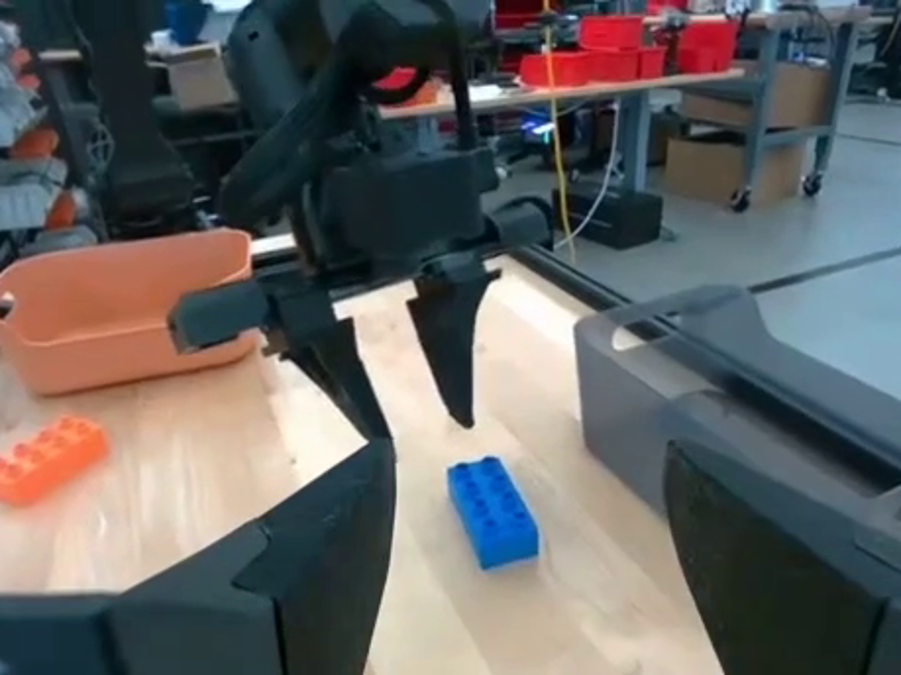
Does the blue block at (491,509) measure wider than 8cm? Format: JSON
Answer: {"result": false}
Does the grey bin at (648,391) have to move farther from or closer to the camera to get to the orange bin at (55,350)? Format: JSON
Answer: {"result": "farther"}
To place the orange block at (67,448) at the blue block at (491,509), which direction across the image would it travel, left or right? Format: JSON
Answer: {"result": "right"}
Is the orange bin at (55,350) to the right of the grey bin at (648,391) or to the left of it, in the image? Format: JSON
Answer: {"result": "left"}
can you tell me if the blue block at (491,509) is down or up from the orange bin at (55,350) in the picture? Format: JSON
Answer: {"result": "down"}
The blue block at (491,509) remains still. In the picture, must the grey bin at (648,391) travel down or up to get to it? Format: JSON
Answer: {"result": "down"}
